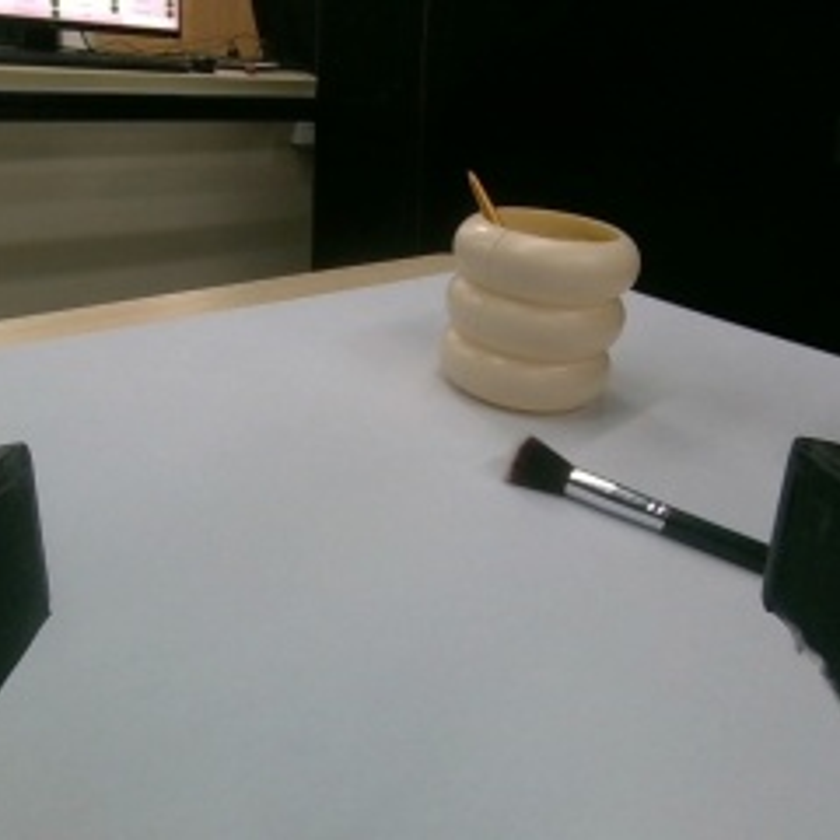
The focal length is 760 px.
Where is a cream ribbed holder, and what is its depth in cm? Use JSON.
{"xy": [547, 267], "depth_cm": 38.9}
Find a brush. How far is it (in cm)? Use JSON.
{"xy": [544, 470], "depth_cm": 35.6}
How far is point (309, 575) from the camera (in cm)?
28.8
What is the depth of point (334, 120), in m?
1.42
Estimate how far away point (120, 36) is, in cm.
183.3
